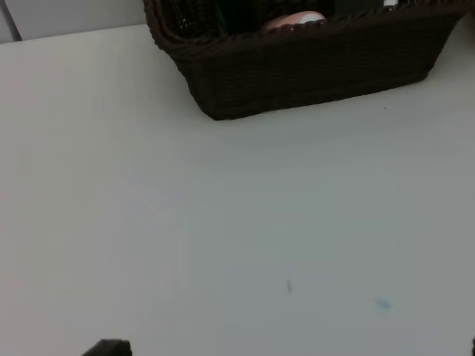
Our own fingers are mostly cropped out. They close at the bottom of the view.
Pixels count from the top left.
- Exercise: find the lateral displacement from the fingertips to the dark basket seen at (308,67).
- 1.9 cm to the right
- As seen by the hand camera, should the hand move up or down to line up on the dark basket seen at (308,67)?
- up
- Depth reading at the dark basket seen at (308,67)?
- about 47.9 cm
